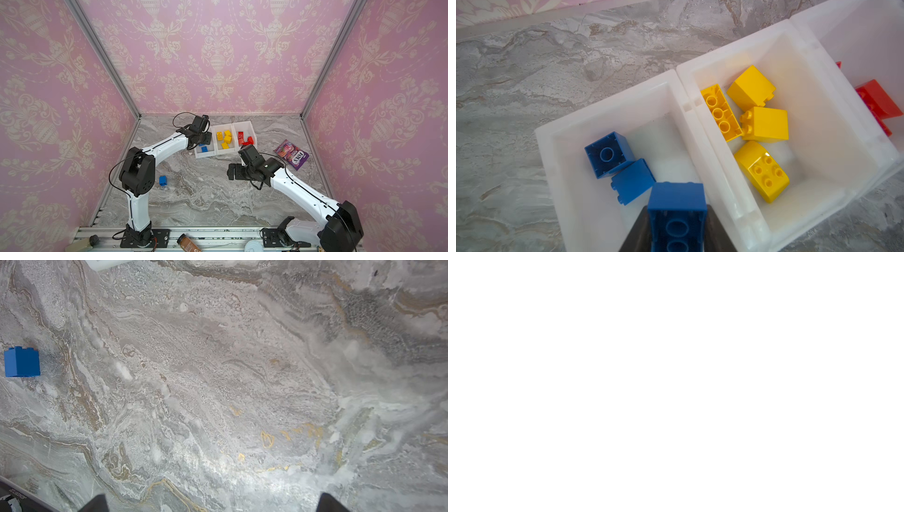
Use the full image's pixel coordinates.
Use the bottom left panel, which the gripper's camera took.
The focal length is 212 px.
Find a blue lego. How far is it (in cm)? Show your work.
Location: (22, 362)
Edge pixels: (21, 347), (22, 376)
Apparent span = sqrt((22 - 21)**2 + (376 - 347)**2) = 29 px
Actual span ~ 4.3 cm
Depth = focal length * actual span / apparent span = 212 * 4.3 / 29 = 31.4 cm
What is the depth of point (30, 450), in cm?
36.7
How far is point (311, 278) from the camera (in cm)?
19.8
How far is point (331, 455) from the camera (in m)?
0.196
